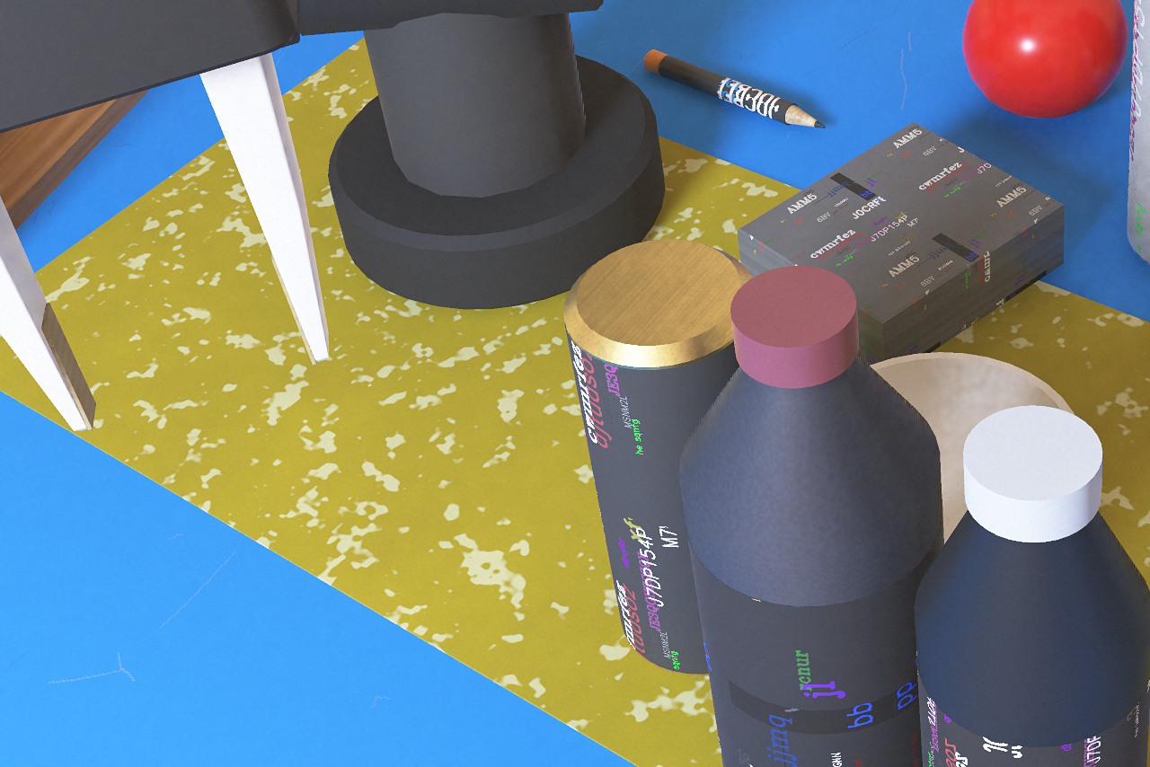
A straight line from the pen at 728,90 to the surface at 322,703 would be 0.328 m long.
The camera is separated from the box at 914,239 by 0.766 m.
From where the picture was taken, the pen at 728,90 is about 0.885 m away.
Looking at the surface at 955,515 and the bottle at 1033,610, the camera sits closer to the bottle at 1033,610.
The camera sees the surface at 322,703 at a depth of 0.684 m.
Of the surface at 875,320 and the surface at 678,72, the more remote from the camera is the surface at 678,72.
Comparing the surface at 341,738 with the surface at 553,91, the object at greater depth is the surface at 553,91.
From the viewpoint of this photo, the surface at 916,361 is 0.726 m away.
